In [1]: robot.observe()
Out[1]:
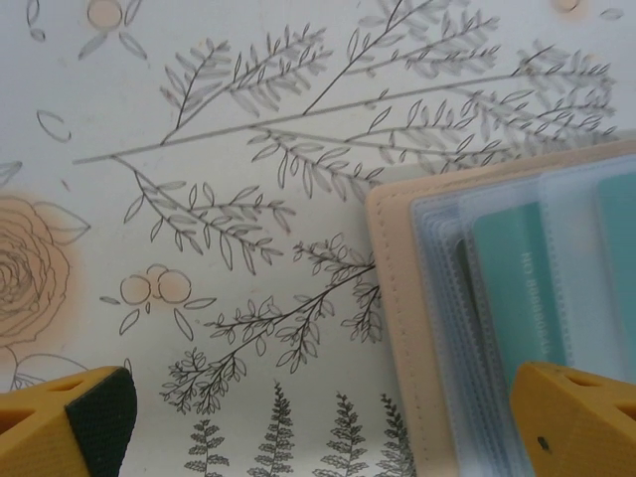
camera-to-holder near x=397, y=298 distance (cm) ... 11.2
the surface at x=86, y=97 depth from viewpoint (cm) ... 10.7
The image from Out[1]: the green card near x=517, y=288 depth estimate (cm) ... 10.1
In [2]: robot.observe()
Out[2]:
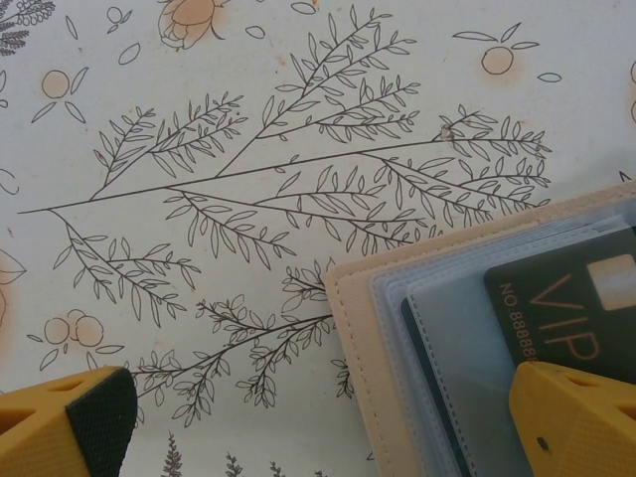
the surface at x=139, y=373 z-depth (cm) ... 11.4
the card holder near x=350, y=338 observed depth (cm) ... 10.7
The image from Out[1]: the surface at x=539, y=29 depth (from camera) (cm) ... 11.4
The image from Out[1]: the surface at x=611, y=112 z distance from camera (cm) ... 11.6
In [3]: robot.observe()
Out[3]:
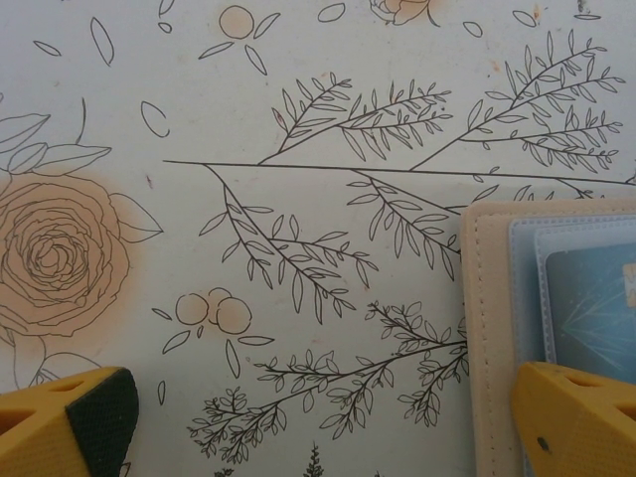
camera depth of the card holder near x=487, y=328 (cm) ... 9.7
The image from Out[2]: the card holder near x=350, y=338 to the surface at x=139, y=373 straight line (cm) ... 6.3
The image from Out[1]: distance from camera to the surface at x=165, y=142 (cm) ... 10.8
